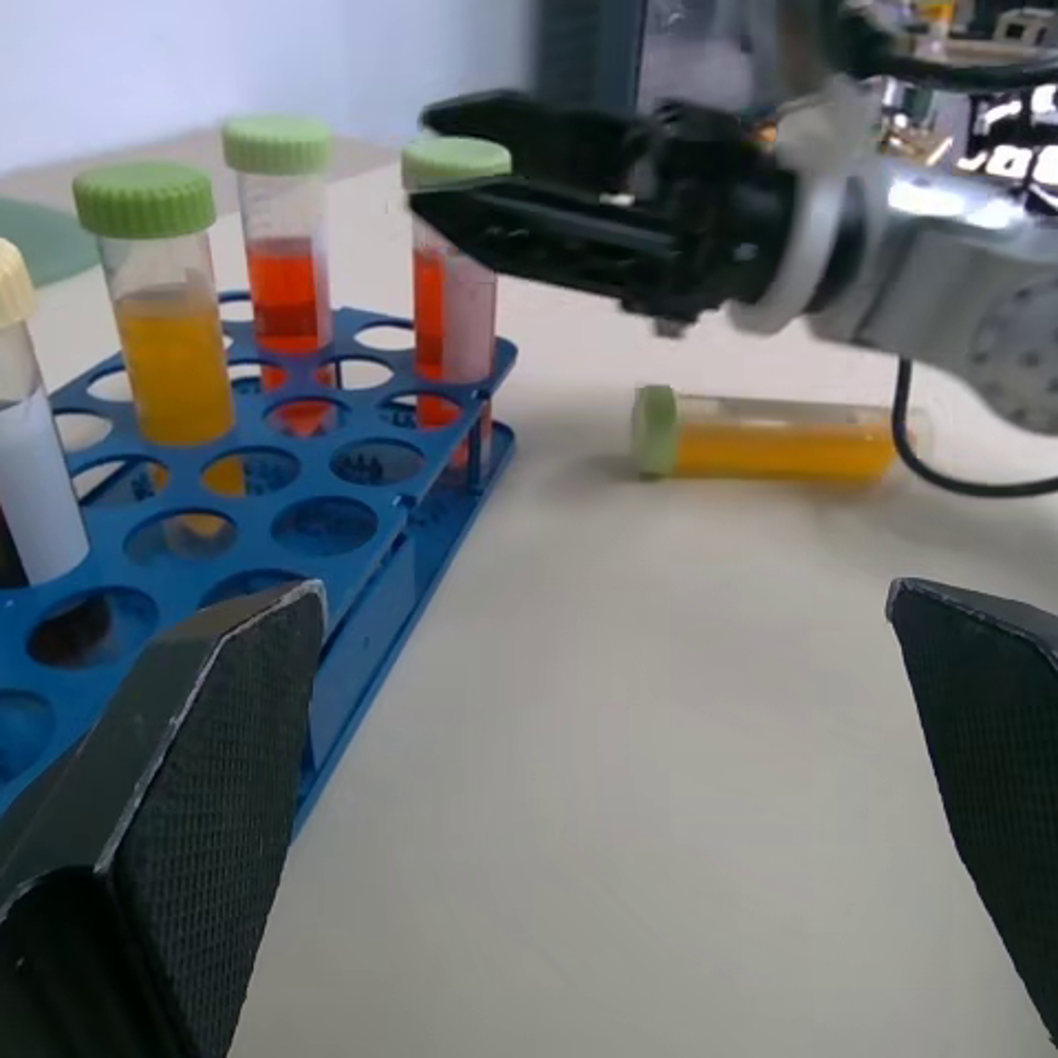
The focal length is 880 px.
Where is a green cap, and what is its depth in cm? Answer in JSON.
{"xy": [139, 199], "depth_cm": 21.2}
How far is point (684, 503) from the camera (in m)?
0.32
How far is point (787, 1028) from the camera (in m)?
0.17
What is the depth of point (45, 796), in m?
0.06
